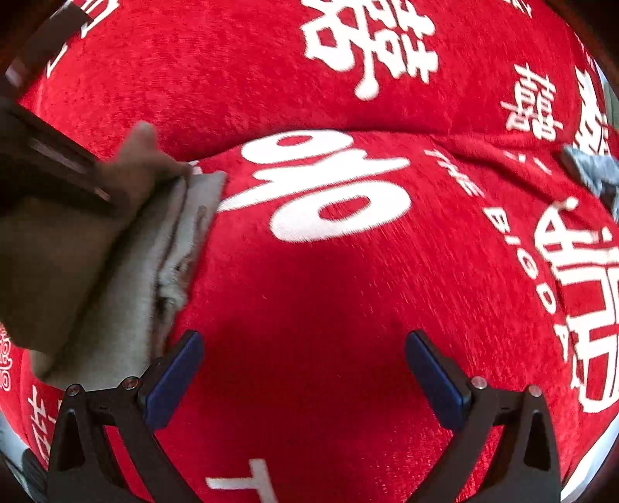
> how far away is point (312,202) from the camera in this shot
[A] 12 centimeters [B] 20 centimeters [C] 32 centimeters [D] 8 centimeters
B
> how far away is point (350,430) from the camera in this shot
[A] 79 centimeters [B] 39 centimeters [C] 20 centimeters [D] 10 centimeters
D
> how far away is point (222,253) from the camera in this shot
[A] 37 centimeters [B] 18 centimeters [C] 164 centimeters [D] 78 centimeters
B
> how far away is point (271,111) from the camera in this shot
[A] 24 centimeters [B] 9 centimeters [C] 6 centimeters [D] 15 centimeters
A
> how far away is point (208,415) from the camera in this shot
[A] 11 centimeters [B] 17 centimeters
A
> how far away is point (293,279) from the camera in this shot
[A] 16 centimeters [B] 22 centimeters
A
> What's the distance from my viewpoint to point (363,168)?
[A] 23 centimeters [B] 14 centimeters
A
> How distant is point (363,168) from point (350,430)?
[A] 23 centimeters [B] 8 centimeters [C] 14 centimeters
A
